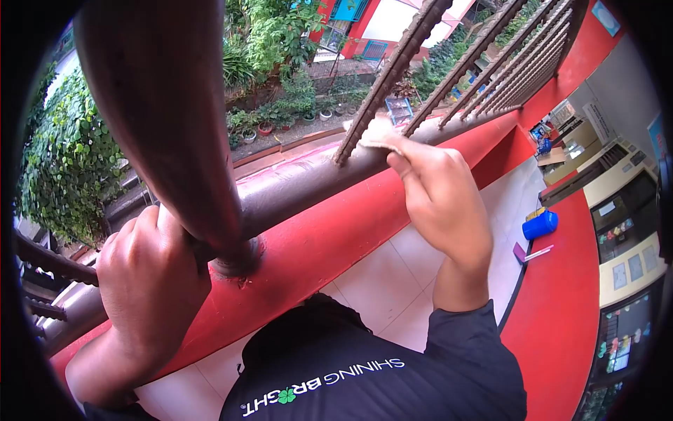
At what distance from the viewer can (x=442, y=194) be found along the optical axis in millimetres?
157

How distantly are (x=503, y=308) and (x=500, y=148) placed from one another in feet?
6.298

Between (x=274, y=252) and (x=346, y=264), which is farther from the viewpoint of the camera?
(x=346, y=264)

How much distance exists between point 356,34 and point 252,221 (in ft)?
27.933

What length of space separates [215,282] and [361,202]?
8.45 inches

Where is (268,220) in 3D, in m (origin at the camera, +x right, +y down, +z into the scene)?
(-0.061, 0.009, 0.167)

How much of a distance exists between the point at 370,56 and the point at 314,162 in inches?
350.60

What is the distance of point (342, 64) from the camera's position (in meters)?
5.917

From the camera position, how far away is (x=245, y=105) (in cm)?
461.1

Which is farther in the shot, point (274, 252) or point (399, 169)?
point (274, 252)

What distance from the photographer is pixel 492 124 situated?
2.237ft

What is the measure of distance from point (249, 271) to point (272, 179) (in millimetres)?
112

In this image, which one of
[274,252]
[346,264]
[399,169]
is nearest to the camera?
[399,169]

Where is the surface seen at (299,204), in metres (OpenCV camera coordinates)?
(-0.039, -0.004, 0.182)

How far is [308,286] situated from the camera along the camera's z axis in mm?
231

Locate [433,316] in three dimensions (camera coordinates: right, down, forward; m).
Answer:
(0.145, 0.176, 0.300)

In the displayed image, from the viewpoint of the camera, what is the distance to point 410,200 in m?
0.179

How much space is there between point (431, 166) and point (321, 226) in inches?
6.07

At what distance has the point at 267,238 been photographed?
0.237 meters

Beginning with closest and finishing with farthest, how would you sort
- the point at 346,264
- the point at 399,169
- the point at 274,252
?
the point at 399,169 → the point at 274,252 → the point at 346,264

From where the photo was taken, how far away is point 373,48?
685.2 centimetres

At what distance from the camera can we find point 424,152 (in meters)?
0.164
